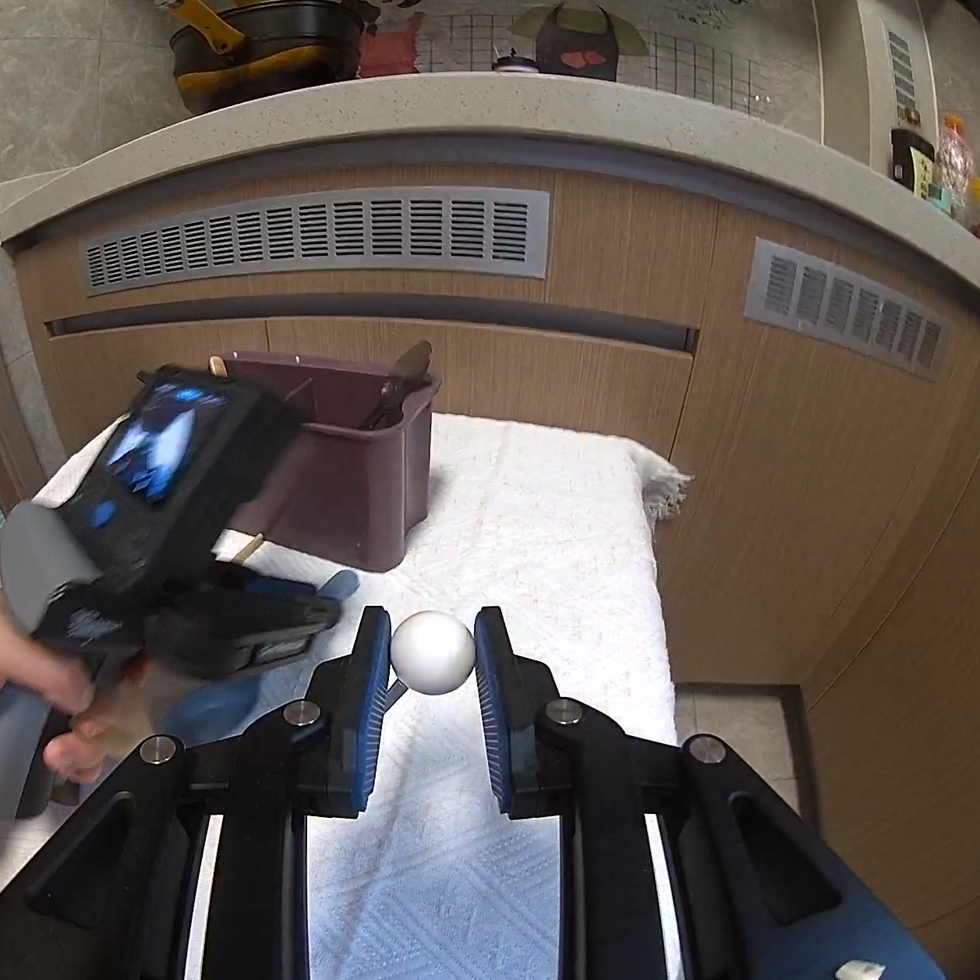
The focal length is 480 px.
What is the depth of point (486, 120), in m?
0.300
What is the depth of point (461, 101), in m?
0.294
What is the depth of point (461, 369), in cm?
46.5
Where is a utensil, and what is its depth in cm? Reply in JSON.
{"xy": [406, 376], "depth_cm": 28.7}
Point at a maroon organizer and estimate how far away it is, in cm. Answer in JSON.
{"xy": [346, 496], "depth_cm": 27.6}
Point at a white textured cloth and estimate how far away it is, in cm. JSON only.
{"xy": [536, 527], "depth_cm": 34.5}
